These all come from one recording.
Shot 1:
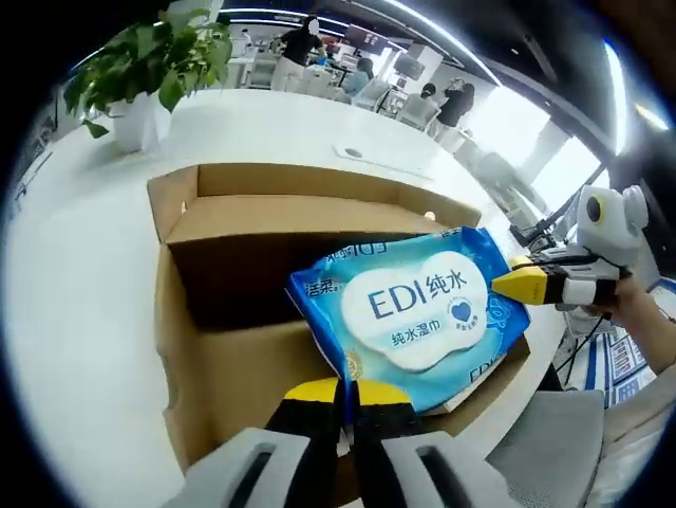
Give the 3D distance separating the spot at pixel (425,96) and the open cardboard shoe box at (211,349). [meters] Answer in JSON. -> {"value_m": 3.103}
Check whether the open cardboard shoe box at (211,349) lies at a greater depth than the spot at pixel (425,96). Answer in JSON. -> {"value": false}
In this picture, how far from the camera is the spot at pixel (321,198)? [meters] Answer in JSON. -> {"value_m": 0.271}
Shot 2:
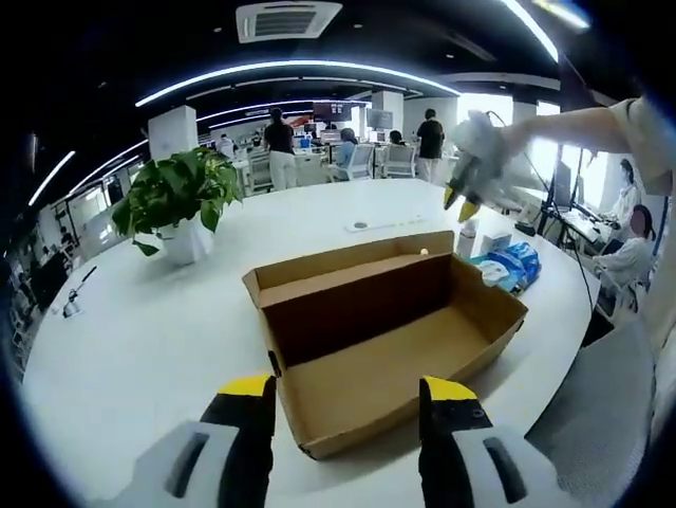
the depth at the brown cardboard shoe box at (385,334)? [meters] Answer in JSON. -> {"value_m": 0.309}
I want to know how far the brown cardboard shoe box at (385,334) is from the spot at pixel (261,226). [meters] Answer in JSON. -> {"value_m": 0.527}
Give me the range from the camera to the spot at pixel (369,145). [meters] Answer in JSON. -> {"value_m": 2.545}
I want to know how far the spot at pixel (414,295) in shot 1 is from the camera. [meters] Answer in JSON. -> {"value_m": 0.136}
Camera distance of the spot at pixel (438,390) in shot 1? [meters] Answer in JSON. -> {"value_m": 0.116}
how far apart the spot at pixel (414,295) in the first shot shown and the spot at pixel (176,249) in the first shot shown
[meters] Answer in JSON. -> {"value_m": 0.150}
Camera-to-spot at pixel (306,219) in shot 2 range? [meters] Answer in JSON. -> {"value_m": 0.673}
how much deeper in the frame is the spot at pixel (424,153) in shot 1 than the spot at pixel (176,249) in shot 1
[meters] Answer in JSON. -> {"value_m": 0.594}
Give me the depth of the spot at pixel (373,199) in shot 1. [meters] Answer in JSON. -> {"value_m": 0.326}
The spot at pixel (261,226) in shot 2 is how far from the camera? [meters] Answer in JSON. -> {"value_m": 0.648}
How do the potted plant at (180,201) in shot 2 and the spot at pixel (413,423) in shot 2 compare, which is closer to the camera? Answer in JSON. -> {"value": "spot at pixel (413,423) in shot 2"}
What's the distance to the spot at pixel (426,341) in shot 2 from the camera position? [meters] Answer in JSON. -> {"value_m": 0.295}
